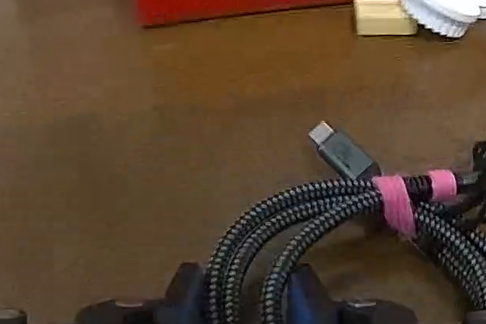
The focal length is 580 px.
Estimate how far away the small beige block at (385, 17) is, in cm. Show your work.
Real size ≈ 2.8 cm
Opposite edges: (353, 17), (410, 17)
Size in pixels = 410 − 353 = 57 px
Depth = focal length × real size / size in pixels = 580 × 2.8 / 57 = 28.5 cm
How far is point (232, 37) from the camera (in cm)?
28.7
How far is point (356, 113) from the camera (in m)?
0.23
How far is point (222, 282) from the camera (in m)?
0.15
